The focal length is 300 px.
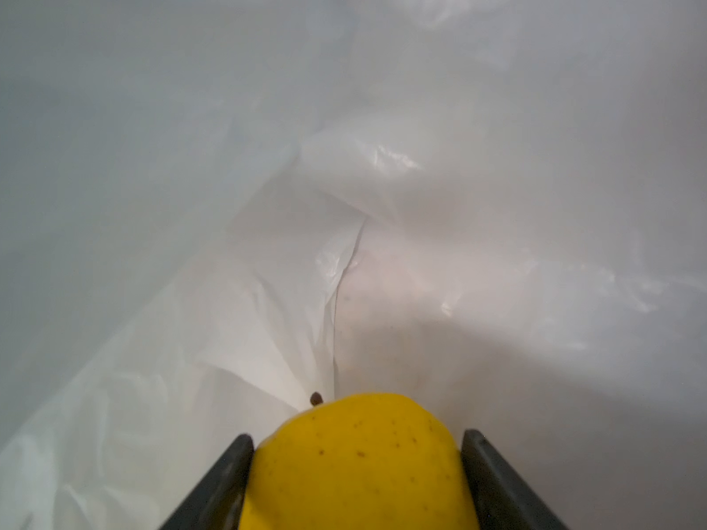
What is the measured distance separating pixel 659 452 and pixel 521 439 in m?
0.04

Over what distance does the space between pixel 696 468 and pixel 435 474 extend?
8.6cm

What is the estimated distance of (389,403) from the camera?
90mm

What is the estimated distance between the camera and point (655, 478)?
0.10 m

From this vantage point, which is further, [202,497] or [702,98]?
[702,98]

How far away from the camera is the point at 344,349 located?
159mm

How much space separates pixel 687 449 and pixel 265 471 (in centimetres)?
13.1

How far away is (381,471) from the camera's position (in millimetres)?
74

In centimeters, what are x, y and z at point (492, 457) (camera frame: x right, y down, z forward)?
(3.7, 4.8, 7.9)

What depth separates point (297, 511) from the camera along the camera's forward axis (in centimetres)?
7.0

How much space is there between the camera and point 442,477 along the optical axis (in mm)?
77

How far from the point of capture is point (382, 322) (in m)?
0.15

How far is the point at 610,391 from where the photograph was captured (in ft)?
0.35

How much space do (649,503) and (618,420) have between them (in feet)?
0.07

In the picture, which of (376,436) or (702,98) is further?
(702,98)

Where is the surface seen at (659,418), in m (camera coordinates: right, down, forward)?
(0.102, 0.048, 0.099)

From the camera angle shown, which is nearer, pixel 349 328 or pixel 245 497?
pixel 245 497
